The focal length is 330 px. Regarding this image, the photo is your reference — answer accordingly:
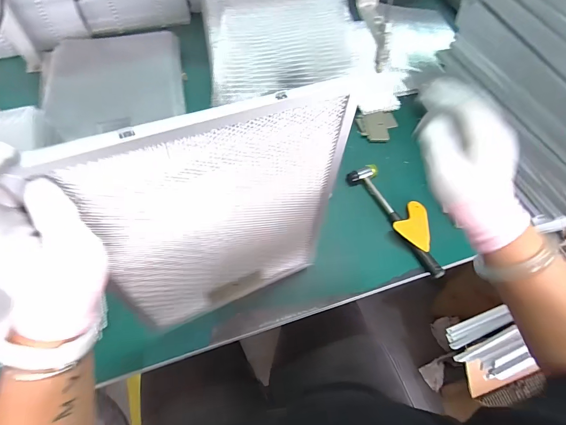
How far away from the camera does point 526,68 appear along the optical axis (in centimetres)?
47.2

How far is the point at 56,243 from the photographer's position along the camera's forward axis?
0.724ft

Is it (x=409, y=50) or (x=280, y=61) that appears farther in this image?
(x=409, y=50)

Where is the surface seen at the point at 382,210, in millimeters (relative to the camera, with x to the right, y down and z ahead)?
(186, -3, 608)

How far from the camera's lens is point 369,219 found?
62.8cm

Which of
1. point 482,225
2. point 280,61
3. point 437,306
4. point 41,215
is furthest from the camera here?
point 437,306

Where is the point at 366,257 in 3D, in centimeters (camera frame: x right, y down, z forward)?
(16.2, 8.7, 63.6)

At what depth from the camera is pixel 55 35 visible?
2.536 feet

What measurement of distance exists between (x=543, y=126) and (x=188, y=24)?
850 mm

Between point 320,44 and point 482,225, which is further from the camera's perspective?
point 320,44

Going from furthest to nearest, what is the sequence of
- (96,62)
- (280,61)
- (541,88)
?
(96,62) → (280,61) → (541,88)

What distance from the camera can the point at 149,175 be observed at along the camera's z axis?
0.852 ft

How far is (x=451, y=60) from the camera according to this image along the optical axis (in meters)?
0.606

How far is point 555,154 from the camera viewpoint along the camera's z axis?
0.473 m

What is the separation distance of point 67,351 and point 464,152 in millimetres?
368

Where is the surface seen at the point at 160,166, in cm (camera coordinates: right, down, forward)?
(-9.7, -3.7, 25.9)

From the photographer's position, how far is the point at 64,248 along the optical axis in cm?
22.5

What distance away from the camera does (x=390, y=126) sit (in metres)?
0.712

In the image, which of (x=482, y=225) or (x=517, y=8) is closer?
(x=482, y=225)

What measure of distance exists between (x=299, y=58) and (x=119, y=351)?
1.911 feet

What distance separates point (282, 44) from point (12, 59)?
65.8 cm

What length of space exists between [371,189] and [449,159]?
0.336 meters

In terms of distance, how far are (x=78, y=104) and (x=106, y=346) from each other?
1.493 feet
